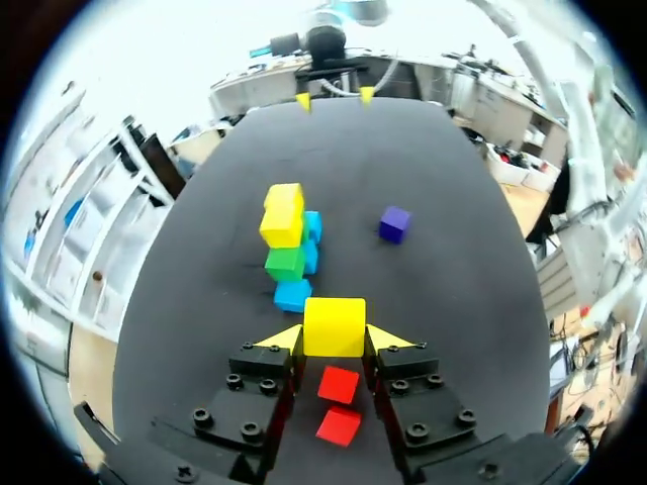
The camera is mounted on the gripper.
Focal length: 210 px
If a depth cutoff kept only the closer of the green cube at (284, 263) and the yellow cube at (334, 320), would the green cube at (284, 263) be kept?

no

A shout from the camera bounces off each object. Which of the purple cube at (394, 222) or the yellow cube at (334, 320) sends its echo back slower?

the purple cube

